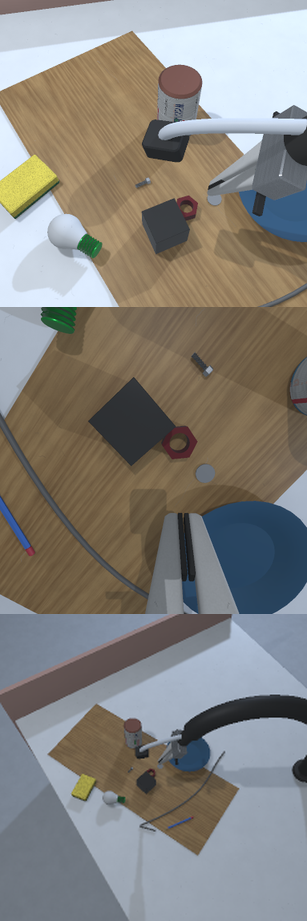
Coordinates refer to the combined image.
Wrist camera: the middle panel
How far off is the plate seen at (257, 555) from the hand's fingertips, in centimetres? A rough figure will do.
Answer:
20
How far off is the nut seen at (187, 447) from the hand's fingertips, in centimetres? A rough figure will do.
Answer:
11
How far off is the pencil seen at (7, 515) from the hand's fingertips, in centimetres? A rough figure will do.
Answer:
22
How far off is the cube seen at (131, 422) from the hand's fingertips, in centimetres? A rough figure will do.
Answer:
9
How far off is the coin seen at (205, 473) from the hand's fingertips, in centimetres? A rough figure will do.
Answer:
12
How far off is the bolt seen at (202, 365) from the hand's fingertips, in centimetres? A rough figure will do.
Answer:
15
